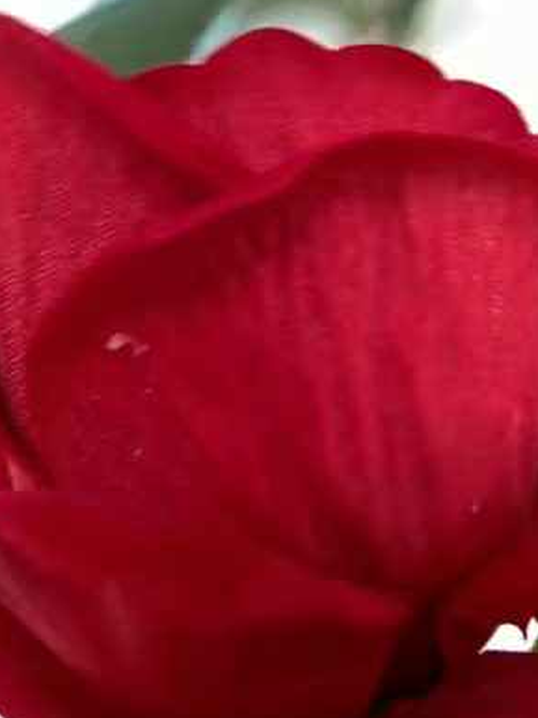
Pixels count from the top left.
depth check: the spot at (79, 17) vs the spot at (479, 23), which is farther
A: the spot at (479, 23) B: the spot at (79, 17)
A
depth check: the spot at (82, 23) vs the spot at (484, 49), which is farther
A: the spot at (82, 23) B: the spot at (484, 49)
B
depth check: the spot at (75, 26) vs the spot at (479, 26), which is farther
A: the spot at (479, 26) B: the spot at (75, 26)
A
What depth would a depth sensor at the camera report for the spot at (86, 25)?
A: 5.7 centimeters B: 9.1 centimeters C: 23.0 centimeters D: 14.5 centimeters
C
Checking: how far is the spot at (75, 26) from the spot at (484, 49)?
A: 5.7 centimeters B: 9.2 centimeters C: 14.8 centimeters
C
Measure how far the spot at (79, 17) and the spot at (479, 23) are from each other.
A: 3.5 centimeters B: 7.1 centimeters C: 14.6 centimeters
C
how far is the spot at (82, 23) from the spot at (479, 26) in real life
A: 20.8 centimeters B: 14.4 centimeters
B
